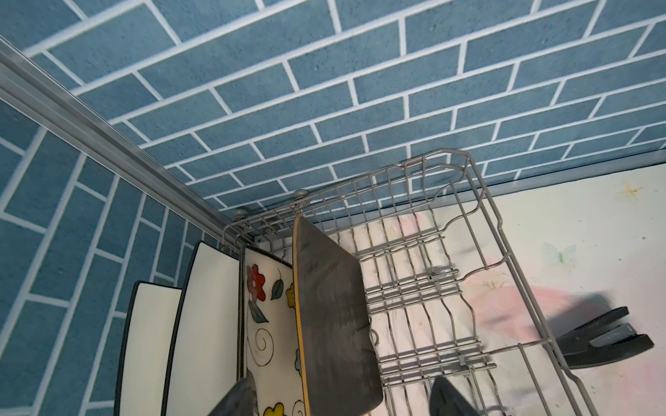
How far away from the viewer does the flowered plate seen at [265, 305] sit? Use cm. It's 29.9 centimeters away.
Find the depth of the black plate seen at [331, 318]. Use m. It's roughly 0.294 meters from the lens.
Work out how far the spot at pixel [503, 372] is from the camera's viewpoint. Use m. Estimated at 0.334 meters.
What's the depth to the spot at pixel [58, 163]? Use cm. 31.6 centimeters.
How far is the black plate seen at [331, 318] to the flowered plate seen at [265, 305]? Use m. Looks like 0.078 meters.
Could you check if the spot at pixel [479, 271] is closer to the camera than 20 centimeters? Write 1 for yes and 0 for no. 0
